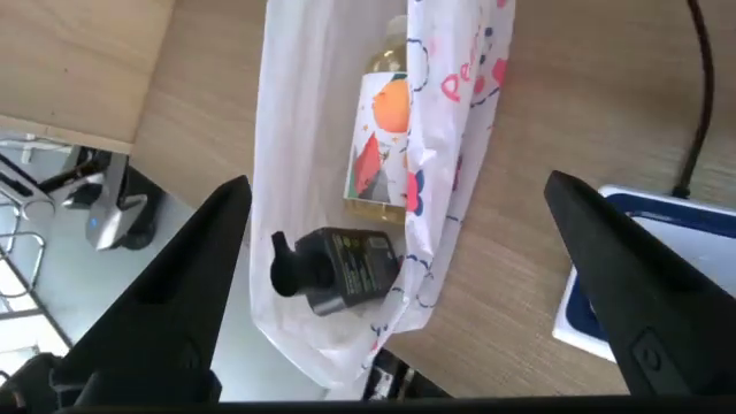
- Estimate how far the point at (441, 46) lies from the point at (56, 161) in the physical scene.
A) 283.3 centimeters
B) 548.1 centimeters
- A)
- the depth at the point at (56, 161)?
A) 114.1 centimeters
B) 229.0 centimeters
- B)
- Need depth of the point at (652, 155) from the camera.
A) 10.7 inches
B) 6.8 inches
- A)
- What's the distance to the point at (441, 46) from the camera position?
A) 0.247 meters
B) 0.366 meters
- A)
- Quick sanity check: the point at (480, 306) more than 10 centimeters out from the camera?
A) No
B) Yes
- B)
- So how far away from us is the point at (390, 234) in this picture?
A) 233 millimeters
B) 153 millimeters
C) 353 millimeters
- C)
